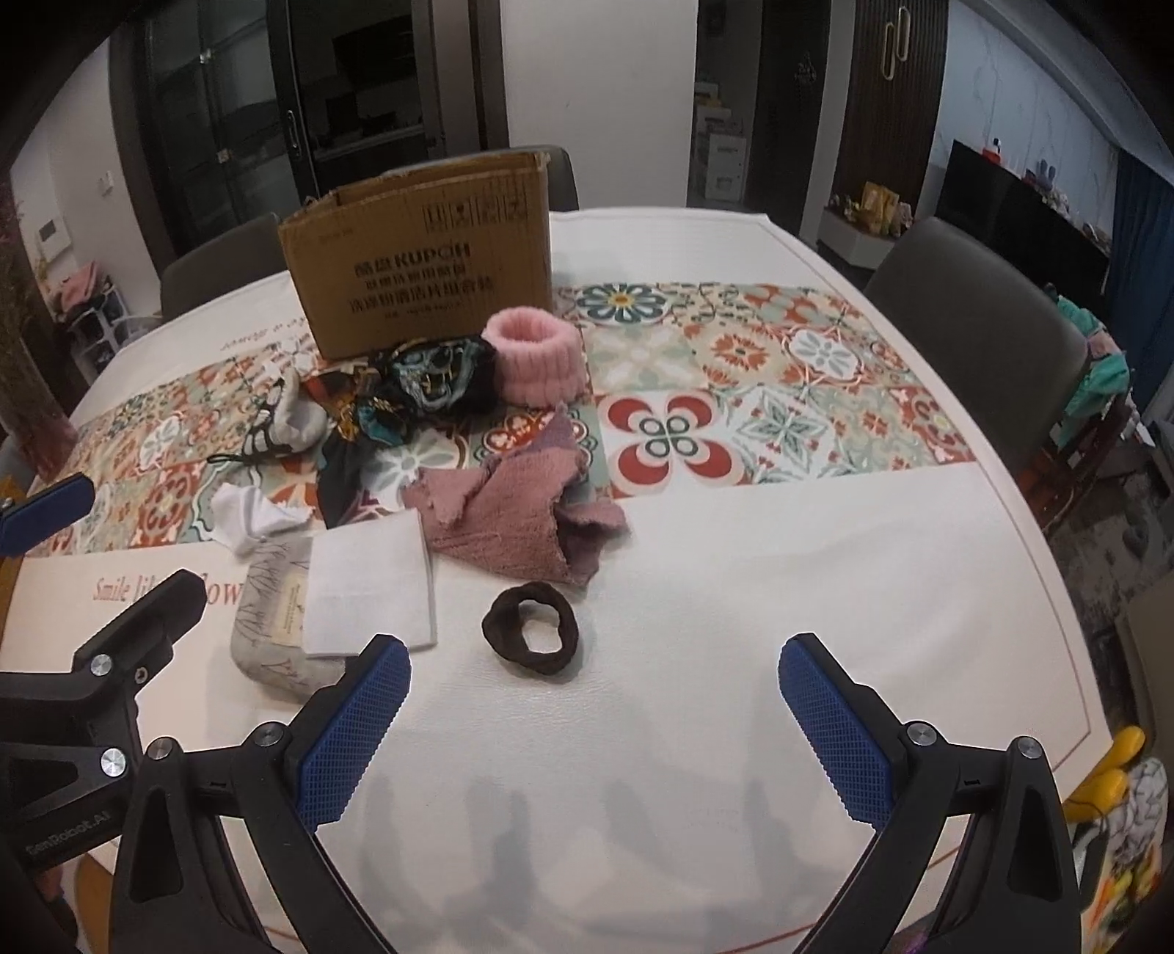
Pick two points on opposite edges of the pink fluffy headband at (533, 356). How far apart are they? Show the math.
Real span ≈ 6.0 cm
Edge pixels: (497, 368), (582, 341)
Span in pixels = √((582 - 497)² + (368 - 341)²) = 89 px
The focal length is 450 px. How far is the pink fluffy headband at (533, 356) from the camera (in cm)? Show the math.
Depth = focal length · real span / span in pixels = 450 · 6.0 / 89 = 30.3 cm
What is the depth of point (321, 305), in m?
0.322
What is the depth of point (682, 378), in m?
0.344
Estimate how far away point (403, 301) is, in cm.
33.8
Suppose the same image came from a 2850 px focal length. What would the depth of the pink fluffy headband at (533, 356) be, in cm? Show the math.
Depth = focal length · real span / span in pixels = 2850 · 6.0 / 89 = 192.1 cm
